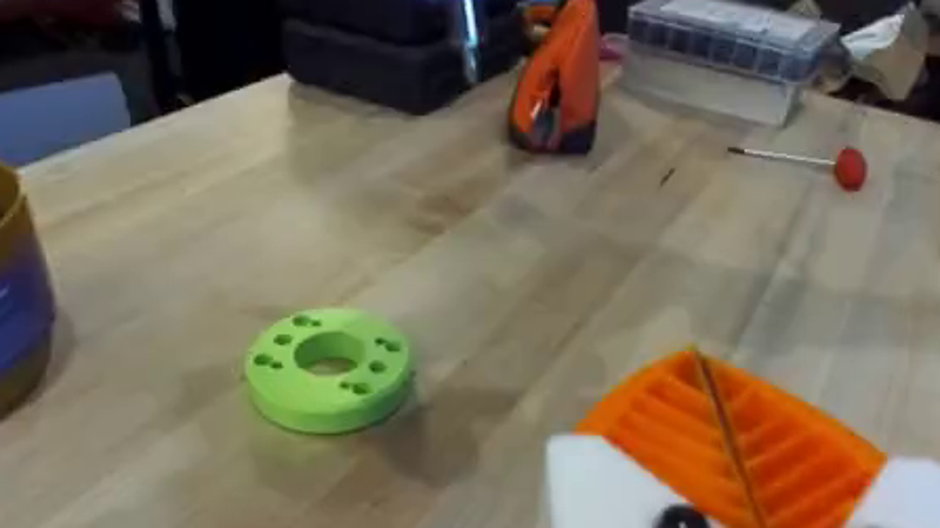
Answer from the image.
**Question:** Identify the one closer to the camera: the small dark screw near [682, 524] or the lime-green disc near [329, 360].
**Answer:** the small dark screw

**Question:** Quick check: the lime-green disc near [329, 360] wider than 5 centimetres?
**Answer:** yep

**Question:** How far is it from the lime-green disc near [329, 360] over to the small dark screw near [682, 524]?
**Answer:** Straight line: 35.1 centimetres.

